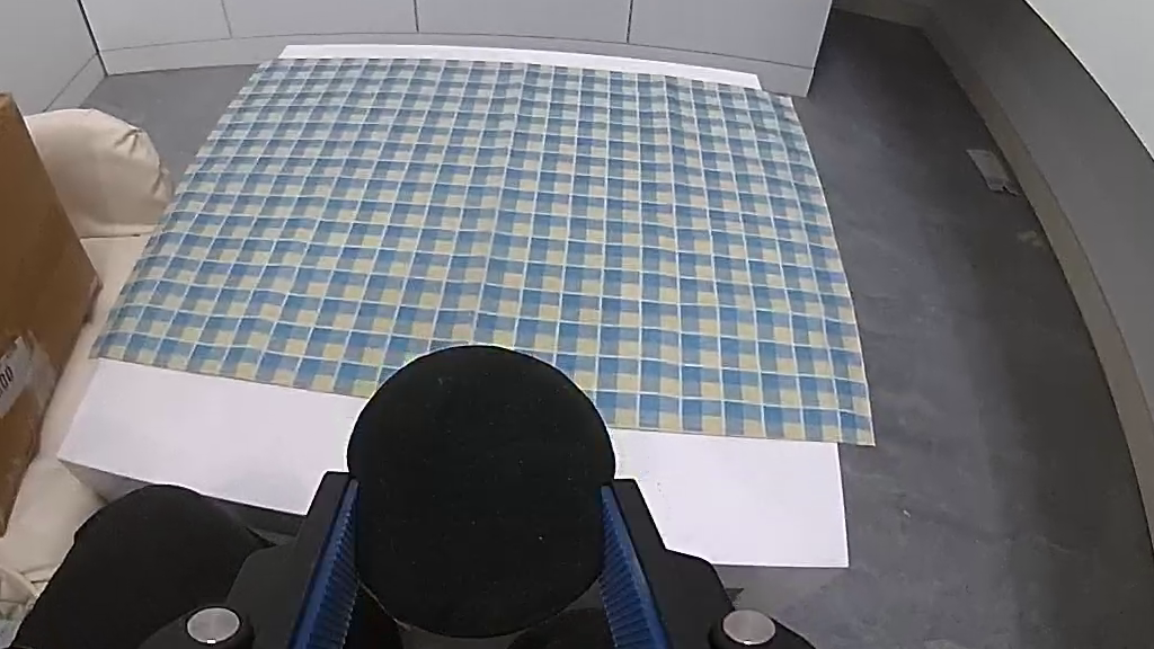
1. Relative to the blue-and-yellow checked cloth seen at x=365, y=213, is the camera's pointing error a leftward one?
No.
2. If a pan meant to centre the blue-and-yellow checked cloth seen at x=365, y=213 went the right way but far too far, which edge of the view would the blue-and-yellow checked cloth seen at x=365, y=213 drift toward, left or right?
Right.
